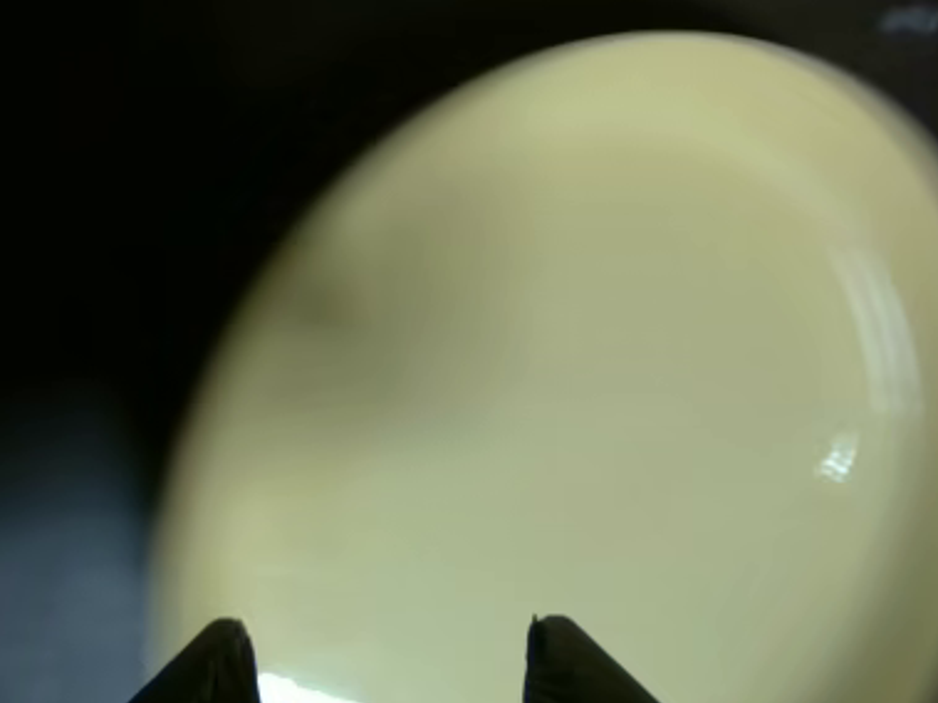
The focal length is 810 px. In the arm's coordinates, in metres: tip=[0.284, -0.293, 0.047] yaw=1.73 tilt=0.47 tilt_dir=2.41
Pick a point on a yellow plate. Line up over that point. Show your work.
Yellow plate: at (615, 389)
Spot straight below the gripper: (272, 521)
Gap right in the image ≈ 0.069 m
Gap up in the image ≈ 0.019 m
Image right, in the arm's axes = (cos(yaw), sin(yaw)) = (cos(1.73), sin(1.73)) = (-0.159, 0.987)
Image up, in the arm's axes = (-sin(yaw), cos(yaw)) = (-0.987, -0.159)
Move = gap right * image right + gap up * image up = 0.069 * (-0.159, 0.987) + 0.019 * (-0.987, -0.159) = (-0.030, 0.065) m
New position = tip + move = (0.284, -0.293) + (-0.030, 0.065) = (0.254, -0.228) m
Distance to move = sqrt((-0.030)^2 + 0.065^2) = 0.072 m
Lined up before moving (within 0.02 m)? 0.072 >= 0.02, so no
